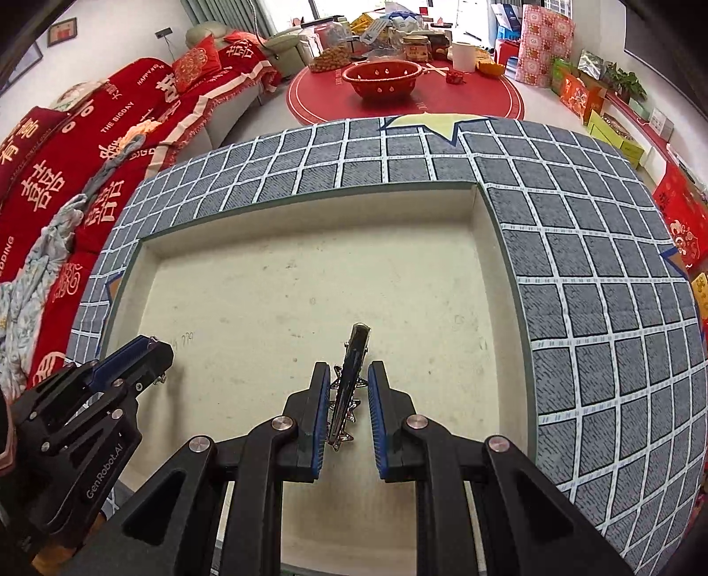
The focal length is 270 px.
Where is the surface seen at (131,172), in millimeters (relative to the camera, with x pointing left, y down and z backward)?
(812, -491, -698)

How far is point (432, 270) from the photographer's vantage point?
0.161 metres

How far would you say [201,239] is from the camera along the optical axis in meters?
0.200

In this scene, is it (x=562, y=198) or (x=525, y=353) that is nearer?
(x=525, y=353)

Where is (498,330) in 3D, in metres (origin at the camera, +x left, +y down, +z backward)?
(-0.082, 0.015, -0.131)

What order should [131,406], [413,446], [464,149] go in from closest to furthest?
[413,446]
[131,406]
[464,149]

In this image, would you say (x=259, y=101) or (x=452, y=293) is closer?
(x=452, y=293)

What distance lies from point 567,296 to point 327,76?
918mm

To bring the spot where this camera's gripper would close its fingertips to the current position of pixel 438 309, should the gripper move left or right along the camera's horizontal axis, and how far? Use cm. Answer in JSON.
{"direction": "right", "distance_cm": 5.2}

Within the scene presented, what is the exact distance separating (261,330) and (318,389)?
84mm

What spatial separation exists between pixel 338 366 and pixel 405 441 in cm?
7.7

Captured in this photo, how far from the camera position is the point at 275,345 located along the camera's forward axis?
0.525 feet

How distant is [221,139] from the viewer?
1192 millimetres

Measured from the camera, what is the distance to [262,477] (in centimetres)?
5.3

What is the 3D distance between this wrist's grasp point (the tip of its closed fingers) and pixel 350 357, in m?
0.010

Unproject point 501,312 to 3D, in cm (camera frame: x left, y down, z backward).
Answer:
(-8.2, 0.5, -12.8)

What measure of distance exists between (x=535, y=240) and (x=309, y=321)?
0.544 feet

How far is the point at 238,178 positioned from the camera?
256 millimetres

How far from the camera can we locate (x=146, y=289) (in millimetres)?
211

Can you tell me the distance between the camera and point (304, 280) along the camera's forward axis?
0.575ft

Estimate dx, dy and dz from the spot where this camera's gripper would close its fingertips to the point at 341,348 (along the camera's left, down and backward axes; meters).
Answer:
(0.004, -0.011, -0.022)

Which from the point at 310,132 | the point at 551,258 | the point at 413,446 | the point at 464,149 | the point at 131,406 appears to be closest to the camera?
the point at 413,446

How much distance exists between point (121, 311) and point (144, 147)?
1.074m

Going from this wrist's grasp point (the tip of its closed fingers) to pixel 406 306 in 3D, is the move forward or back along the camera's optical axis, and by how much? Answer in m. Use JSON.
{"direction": "forward", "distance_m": 0.025}

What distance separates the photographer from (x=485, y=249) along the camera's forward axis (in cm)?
14.6

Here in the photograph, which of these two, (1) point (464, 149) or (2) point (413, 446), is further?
(1) point (464, 149)

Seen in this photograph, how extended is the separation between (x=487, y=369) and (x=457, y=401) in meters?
0.024
